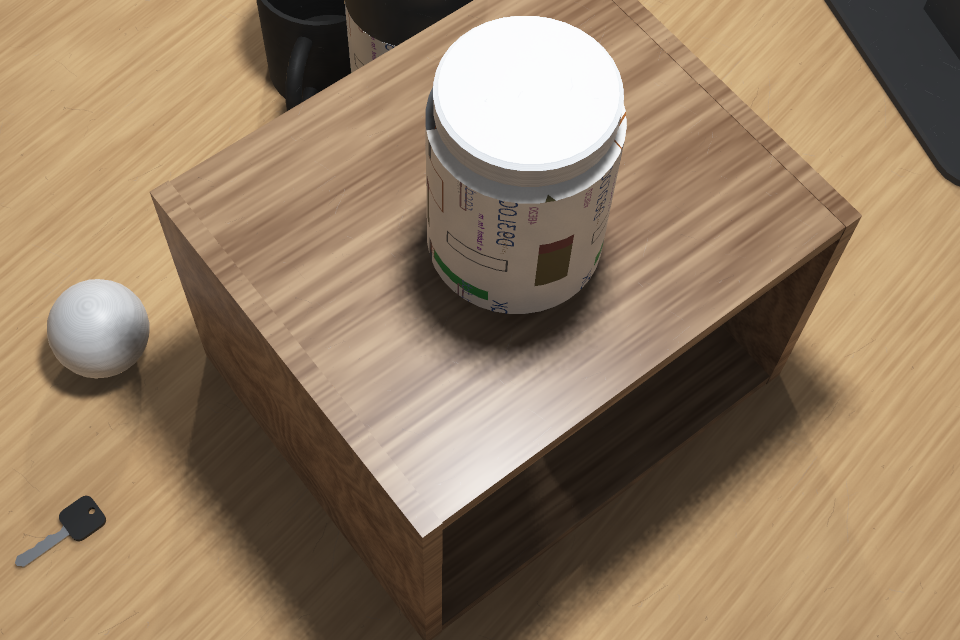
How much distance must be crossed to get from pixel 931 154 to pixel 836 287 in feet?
0.389

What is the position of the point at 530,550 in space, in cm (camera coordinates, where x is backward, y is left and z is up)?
(-75.6, -2.8, -12.6)

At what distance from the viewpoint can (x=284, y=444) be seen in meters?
0.757

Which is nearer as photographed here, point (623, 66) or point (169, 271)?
point (623, 66)

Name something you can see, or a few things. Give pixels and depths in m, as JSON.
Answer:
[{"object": "key", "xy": [72, 526], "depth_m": 0.763}]

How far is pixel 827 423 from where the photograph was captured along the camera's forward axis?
0.807 meters

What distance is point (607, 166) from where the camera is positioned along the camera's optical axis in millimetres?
549

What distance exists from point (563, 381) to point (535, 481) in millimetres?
170

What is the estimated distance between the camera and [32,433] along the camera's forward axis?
791 mm

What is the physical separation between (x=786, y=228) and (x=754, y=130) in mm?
57

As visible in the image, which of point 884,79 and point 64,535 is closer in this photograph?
point 64,535

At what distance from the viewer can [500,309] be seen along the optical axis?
0.622 meters

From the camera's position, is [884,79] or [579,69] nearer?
[579,69]

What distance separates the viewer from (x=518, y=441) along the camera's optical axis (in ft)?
1.978

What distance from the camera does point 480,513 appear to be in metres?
0.765

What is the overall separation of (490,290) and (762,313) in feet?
0.737

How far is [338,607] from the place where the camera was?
2.459ft

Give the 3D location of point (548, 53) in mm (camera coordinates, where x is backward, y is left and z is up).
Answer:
(-550, -27, 106)
